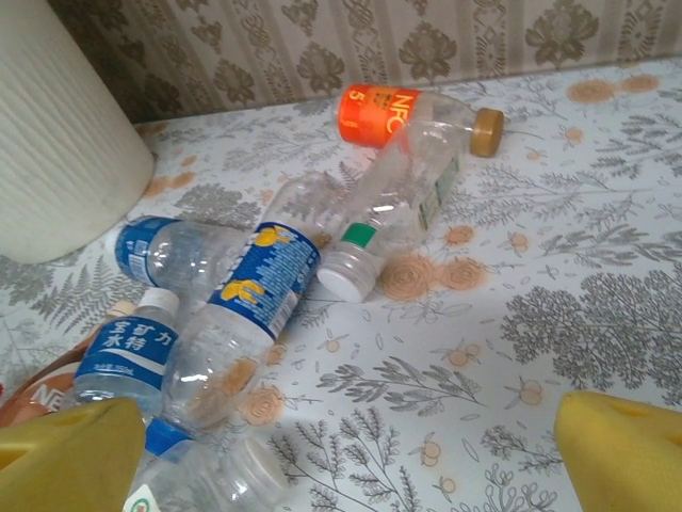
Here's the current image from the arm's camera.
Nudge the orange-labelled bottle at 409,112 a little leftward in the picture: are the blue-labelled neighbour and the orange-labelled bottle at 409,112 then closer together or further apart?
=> Closer together.
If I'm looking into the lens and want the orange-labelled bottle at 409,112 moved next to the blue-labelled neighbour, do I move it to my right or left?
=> Right.
